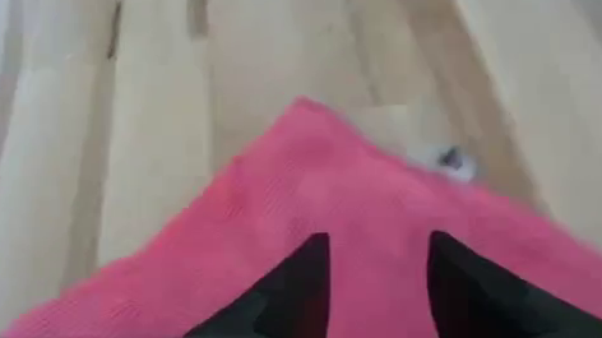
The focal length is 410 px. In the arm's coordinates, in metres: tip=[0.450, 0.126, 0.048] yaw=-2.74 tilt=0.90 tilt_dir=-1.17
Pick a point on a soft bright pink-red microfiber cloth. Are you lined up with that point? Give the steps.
Soft bright pink-red microfiber cloth: at (313, 181)
Going straight down, the gripper lands at: (369, 303)
Offset right in the picture ≈ -0.023 m
Offset up in the picture ≈ 0.051 m
Picture right, in the arm's axes = (cos(yaw), sin(yaw)) = (cos(-2.74), sin(-2.74)) = (-0.920, -0.391)
Picture up, in the arm's axes = (-sin(yaw), cos(yaw)) = (0.391, -0.920)
Move = offset right × picture right + offset up × picture up = -0.023 × (-0.920, -0.391) + 0.051 × (0.391, -0.920) = (0.041, -0.038) m
Target = tip + move = (0.450, 0.126) + (0.041, -0.038) = (0.491, 0.088) m
Distance to move = √(0.041² + (-0.038)²) = 0.056 m
Lined up (within 0.02 m)? 0.056 ≥ 0.02, so no
